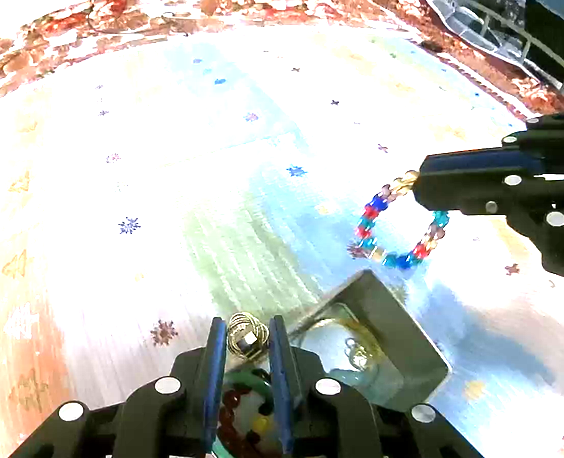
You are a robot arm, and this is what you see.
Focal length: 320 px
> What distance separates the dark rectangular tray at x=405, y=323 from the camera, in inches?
7.3 inches
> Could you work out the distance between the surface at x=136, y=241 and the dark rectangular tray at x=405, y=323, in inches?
9.5 inches
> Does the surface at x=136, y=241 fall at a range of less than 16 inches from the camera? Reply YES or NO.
YES
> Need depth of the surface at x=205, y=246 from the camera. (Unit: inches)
11.1 inches
